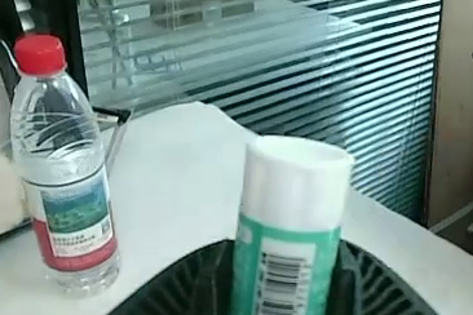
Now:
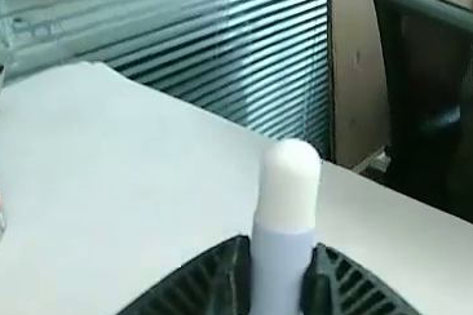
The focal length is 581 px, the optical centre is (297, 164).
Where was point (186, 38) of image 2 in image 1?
[292, 79]
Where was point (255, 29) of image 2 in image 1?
[359, 73]
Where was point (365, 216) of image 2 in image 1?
[462, 294]
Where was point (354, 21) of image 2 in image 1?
[461, 72]
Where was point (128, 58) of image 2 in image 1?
[235, 97]
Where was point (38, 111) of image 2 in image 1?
[153, 148]
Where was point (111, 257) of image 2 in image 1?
hidden
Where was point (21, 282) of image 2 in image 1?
out of view
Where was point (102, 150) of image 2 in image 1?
[209, 194]
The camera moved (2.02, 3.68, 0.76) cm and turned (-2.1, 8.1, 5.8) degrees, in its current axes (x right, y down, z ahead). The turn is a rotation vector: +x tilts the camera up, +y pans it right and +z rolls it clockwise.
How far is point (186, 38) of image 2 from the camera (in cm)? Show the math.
Match in image 1: (292, 79)
Lens distortion: small
Corrected for the turn = (292, 79) rotated by (2.1, -8.1, -5.8) degrees = (199, 61)
Disparity in y = 61 − 38 = 23 px
Pixels from centre = 61 − 164 = -103 px
Depth = (focal length × move down − pixels from centre × move ahead) ÷ disparity = (581 × 3.68 − (-103) × 0.76) ÷ 23 = (2138.08 − (-78.28)) ÷ 23 = 2216.36 ÷ 23 = 96.4 cm
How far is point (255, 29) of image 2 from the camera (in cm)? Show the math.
Match in image 1: (359, 73)
Lens distortion: small
Corrected for the turn = (359, 73) rotated by (2.1, -8.1, -5.8) degrees = (266, 50)
Disparity in y = 50 − 29 = 21 px
Pixels from centre = 50 − 164 = -114 px
Depth = (focal length × move down − pixels from centre × move ahead) ÷ disparity = (581 × 3.68 − (-114) × 0.76) ÷ 21 = (2138.08 − (-86.64)) ÷ 21 = 2224.72 ÷ 21 = 105.9 cm
